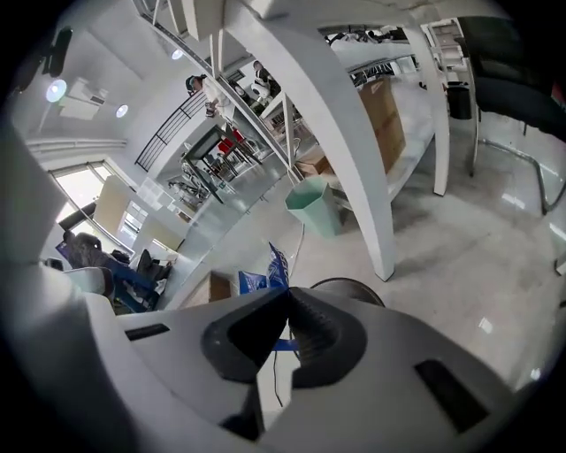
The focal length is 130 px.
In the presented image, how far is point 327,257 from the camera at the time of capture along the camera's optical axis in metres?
0.650

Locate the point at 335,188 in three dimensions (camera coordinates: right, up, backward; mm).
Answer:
(248, 177, -666)

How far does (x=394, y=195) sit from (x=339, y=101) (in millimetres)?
526

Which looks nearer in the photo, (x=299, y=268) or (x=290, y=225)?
(x=299, y=268)

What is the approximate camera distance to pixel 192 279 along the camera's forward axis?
866mm

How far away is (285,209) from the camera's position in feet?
3.142

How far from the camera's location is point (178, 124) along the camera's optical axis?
3647 mm

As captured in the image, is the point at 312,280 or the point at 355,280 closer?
the point at 355,280

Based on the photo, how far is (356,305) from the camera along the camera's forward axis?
0.223 feet

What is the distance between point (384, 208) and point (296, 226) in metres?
0.735

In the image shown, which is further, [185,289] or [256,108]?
[256,108]

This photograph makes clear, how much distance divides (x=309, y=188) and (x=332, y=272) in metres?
0.438

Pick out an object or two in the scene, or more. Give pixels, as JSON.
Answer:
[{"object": "wrapper", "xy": [274, 264]}]

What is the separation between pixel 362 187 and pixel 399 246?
50.0 cm

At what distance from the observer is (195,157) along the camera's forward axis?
1.496 metres

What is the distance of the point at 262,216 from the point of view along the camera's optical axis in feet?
2.993

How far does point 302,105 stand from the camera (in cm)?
11.9

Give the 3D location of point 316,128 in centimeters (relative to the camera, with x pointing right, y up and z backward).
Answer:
(3.3, 11.1, -13.9)
